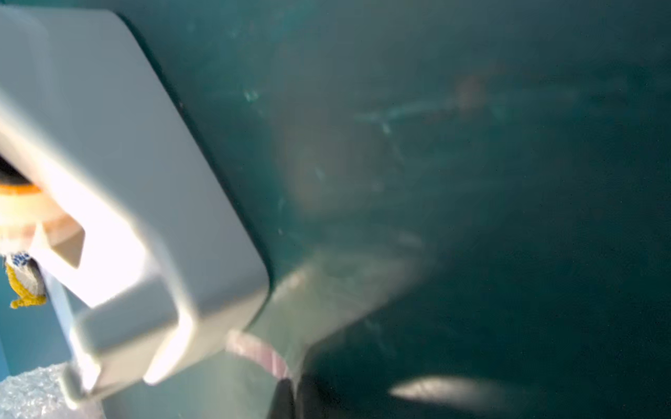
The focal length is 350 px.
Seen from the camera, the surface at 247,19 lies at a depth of 8.7 cm.
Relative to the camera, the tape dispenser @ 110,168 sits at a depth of 8.3 cm.
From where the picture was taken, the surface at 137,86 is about 10.1 cm away.
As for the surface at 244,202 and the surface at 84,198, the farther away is the surface at 244,202.
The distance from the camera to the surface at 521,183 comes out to 6.2 cm.
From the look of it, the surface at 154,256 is 8.1 cm from the camera.
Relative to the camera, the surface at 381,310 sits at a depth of 8.0 cm.
